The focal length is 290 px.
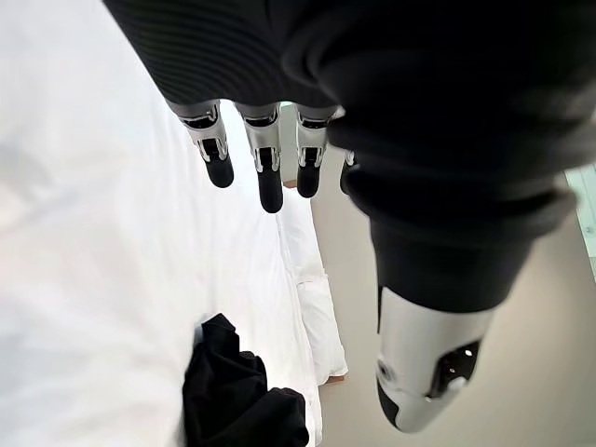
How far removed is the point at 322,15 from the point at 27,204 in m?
0.17

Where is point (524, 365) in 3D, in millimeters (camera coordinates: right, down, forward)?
(1014, 578, 1346)

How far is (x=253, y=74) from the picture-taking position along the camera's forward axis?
0.251 feet

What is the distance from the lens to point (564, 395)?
51.65 inches

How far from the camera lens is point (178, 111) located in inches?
4.33

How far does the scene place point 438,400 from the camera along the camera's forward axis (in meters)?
0.10

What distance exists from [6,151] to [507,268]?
199mm

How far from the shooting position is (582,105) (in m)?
0.05

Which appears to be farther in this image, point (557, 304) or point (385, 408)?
point (557, 304)

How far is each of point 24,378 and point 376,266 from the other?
158 mm

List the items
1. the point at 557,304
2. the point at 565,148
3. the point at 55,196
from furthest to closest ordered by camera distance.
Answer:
the point at 557,304 > the point at 55,196 > the point at 565,148

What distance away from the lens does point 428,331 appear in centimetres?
7.7

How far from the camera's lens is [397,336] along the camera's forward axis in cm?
8.4

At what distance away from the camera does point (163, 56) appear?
0.241 feet

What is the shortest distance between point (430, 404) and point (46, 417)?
0.542ft

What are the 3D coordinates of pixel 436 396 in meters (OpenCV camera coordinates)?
(0.042, 0.049, 0.093)

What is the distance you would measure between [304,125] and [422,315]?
0.359 ft

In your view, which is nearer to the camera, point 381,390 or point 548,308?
point 381,390

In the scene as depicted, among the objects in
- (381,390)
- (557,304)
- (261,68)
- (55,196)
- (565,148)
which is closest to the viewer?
(565,148)

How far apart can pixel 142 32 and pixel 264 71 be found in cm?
2.9

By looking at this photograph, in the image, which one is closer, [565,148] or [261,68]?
[565,148]

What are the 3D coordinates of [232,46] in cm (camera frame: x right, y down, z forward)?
(-1.7, -4.5, 6.8)

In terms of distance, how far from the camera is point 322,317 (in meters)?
1.33
